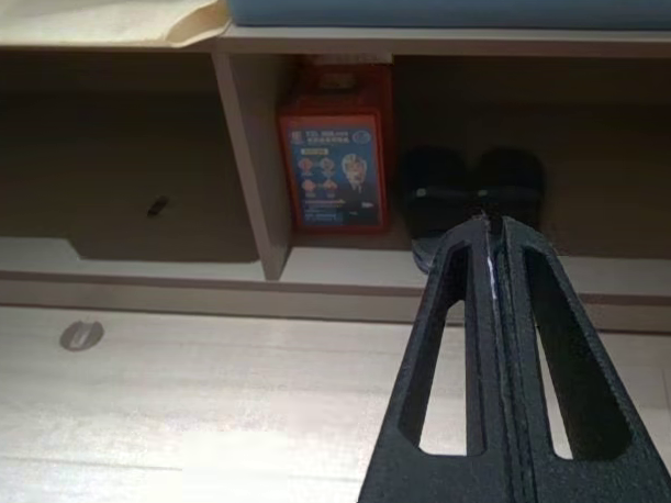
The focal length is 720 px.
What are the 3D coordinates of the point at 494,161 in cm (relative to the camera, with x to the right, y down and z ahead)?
(25.1, -14.1, 110.4)

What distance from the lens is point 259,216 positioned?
3.050ft

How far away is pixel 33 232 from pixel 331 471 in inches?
23.96

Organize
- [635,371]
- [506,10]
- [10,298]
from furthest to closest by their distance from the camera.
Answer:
[10,298], [635,371], [506,10]

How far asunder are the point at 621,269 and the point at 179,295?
0.619 m

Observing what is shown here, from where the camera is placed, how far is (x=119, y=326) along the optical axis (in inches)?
42.29

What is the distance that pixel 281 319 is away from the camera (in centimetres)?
104.7

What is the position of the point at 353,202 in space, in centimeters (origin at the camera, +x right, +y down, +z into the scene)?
(2.8, -6.9, 102.0)

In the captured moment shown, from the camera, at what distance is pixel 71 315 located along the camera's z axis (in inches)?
43.51

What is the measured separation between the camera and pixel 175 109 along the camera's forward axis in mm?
1368

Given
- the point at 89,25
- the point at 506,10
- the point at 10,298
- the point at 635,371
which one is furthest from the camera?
the point at 10,298

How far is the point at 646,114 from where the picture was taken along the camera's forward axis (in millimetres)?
1213

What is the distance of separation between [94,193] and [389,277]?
20.45 inches

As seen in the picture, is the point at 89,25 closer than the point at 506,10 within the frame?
No

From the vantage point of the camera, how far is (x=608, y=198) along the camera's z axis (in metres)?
1.058

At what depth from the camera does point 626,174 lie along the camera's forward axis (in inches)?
43.28

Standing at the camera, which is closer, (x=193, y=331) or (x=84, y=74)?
(x=193, y=331)

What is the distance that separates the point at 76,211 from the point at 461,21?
70.8cm

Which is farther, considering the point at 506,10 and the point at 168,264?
the point at 168,264

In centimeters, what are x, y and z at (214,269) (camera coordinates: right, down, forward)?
(-16.5, 2.5, 103.6)

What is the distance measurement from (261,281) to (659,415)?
552 mm

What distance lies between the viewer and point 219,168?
1.217m

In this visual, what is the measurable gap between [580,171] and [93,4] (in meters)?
0.727
